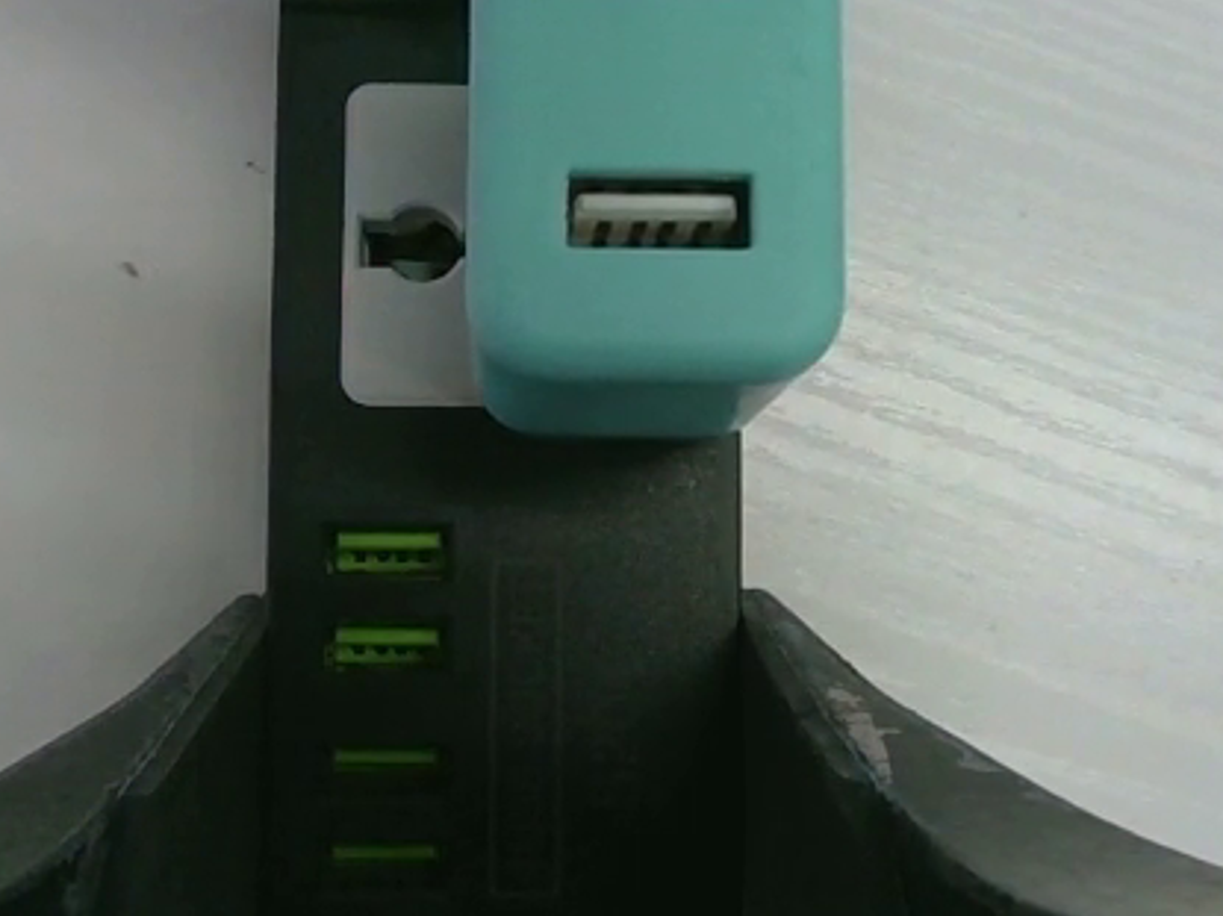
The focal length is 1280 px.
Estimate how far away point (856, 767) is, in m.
0.09
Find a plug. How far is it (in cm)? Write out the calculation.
Position in the image: (658, 36)
Edges: (470, 125), (841, 125)
Span in pixels = 841 − 470 = 371 px
Actual span ≈ 2.5 cm
Distance from the camera = focal length × actual span ÷ span in pixels = 1280 × 2.5 ÷ 371 = 8.6 cm
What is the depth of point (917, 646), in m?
0.16
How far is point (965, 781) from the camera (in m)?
0.09
